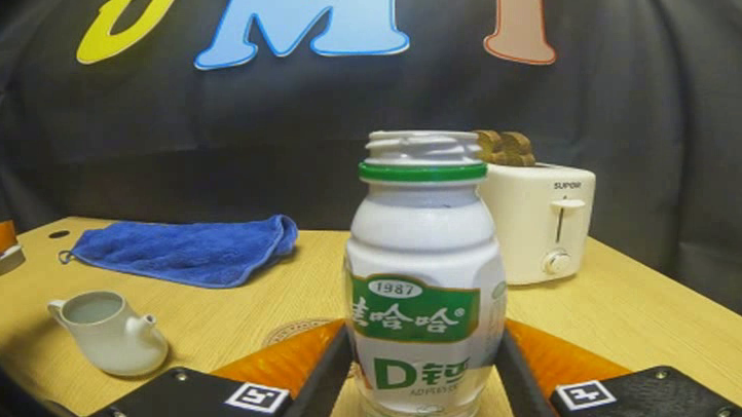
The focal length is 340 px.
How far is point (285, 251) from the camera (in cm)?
40.6
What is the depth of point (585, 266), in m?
0.384
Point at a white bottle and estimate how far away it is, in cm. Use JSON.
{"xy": [423, 265], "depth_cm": 9.9}
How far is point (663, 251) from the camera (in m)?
0.566
